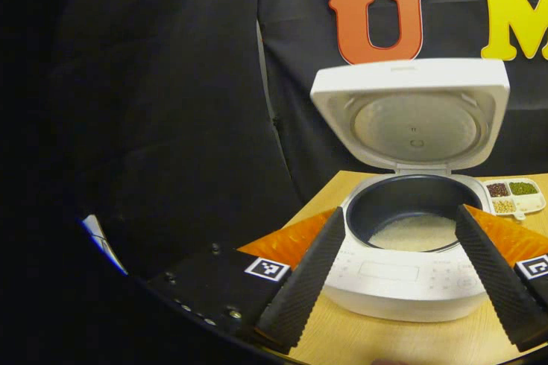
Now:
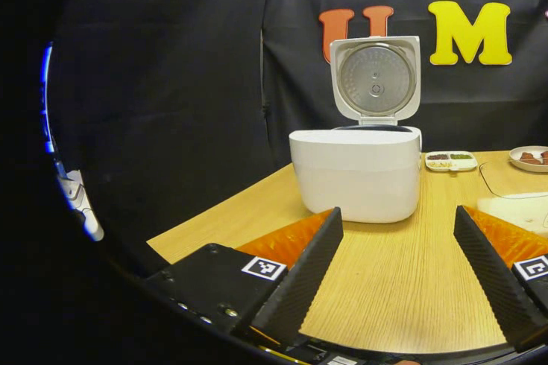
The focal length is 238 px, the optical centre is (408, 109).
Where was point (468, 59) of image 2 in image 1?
[529, 54]
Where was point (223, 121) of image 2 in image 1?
[225, 148]
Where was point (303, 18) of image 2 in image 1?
[310, 7]
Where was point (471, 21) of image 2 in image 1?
[532, 4]
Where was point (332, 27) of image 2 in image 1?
[348, 14]
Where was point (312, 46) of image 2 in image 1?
[323, 40]
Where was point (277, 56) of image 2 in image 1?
[281, 57]
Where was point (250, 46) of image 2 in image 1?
[246, 50]
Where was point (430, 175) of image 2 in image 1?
hidden
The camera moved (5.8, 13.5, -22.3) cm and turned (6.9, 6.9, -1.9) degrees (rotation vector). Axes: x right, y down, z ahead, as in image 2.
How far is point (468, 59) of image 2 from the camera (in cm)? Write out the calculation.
Same point in image 1: (529, 54)
Lens distortion: too large to triangulate
Depth by eye ≈ 94.9 cm
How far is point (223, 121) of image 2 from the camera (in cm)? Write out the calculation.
Same point in image 1: (225, 148)
Lens distortion: too large to triangulate
Depth by eye ≈ 72.4 cm
